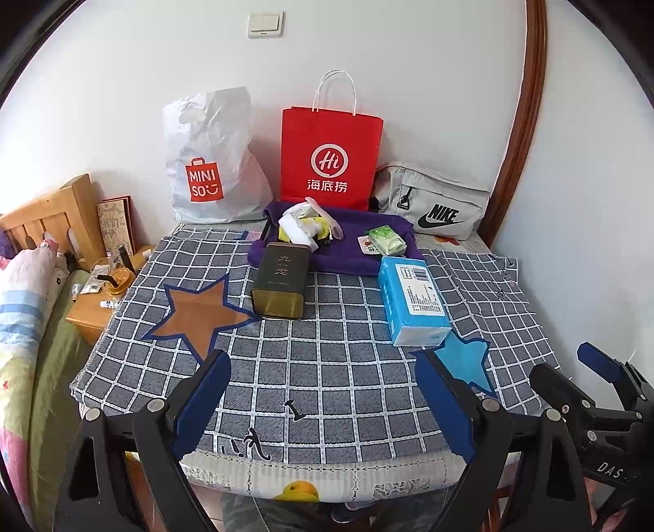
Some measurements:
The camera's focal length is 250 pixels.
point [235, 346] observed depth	13 inches
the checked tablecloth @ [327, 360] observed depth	14 inches
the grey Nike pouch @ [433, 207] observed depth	23 inches
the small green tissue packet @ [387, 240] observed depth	20 inches
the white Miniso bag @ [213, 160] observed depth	17 inches
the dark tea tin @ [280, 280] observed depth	14 inches
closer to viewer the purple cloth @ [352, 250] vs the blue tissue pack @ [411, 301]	the blue tissue pack
